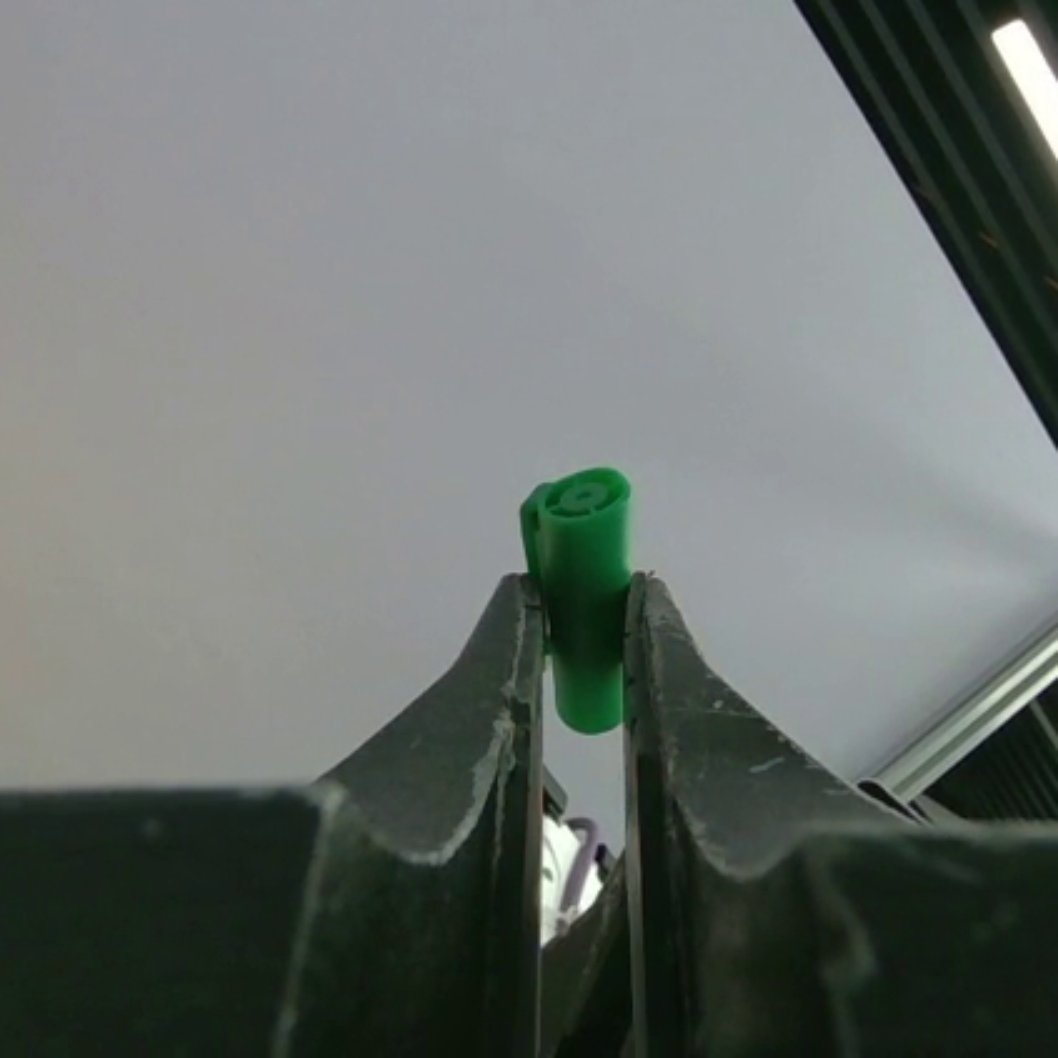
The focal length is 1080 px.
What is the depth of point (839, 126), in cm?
87.0
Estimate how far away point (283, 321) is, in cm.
77.8
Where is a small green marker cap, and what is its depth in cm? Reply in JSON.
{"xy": [579, 521], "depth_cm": 13.6}
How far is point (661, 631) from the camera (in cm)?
12.4
